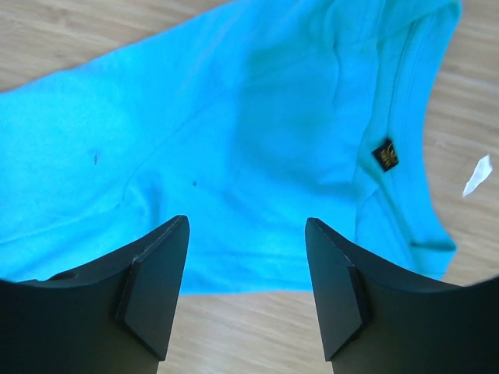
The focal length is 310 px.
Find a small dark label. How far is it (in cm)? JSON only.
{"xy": [385, 153], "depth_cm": 20.6}
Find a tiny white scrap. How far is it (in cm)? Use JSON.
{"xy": [482, 171], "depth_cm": 20.0}
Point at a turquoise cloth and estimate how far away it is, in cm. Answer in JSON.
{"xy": [242, 121], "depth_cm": 21.4}
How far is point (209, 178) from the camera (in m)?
0.23
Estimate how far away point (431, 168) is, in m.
0.20
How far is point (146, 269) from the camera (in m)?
0.09
